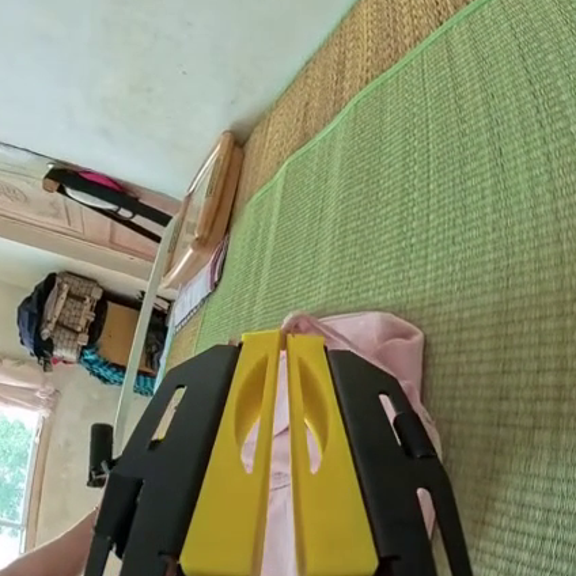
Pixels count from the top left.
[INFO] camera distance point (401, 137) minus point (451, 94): 0.059 m.
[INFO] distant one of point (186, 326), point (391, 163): Point (186, 326).
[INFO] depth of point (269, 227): 0.688 m.
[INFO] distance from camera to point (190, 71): 0.863 m.
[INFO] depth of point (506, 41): 0.291 m.
